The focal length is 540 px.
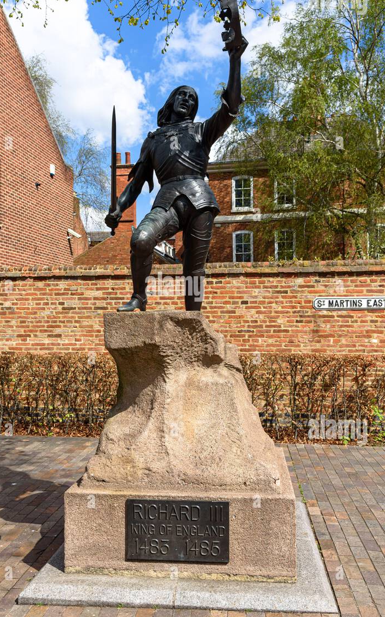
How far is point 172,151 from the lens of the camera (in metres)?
3.83

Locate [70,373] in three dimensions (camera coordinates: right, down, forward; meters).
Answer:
(-1.77, 0.94, 7.78)

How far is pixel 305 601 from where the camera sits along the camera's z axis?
2940 millimetres

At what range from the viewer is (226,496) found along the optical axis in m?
3.12

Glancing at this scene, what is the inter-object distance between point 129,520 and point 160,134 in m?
2.67

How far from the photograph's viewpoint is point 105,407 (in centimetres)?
765

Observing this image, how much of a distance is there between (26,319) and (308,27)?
38.9 ft

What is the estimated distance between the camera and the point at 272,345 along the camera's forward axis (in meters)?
7.97

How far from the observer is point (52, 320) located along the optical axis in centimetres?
841

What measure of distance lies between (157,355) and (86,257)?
17265 millimetres

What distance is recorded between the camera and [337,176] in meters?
14.8

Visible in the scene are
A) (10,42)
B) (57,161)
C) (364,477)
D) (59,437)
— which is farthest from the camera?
(57,161)

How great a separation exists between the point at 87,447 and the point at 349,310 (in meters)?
4.11

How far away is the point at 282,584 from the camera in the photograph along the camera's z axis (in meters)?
3.13

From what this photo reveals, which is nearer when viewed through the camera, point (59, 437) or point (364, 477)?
point (364, 477)

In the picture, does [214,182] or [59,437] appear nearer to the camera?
[59,437]

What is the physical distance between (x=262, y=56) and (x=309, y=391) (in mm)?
11840

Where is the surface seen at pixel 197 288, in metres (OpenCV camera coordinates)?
(0.04, -0.15, 4.02)

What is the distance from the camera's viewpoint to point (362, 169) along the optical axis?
1468cm

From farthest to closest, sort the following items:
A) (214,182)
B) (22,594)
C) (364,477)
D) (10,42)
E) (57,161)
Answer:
(214,182), (57,161), (10,42), (364,477), (22,594)

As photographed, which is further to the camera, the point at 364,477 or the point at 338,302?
the point at 338,302

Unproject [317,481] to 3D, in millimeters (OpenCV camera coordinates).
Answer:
(1250, 1722, 5391)

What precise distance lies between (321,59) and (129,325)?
544 inches
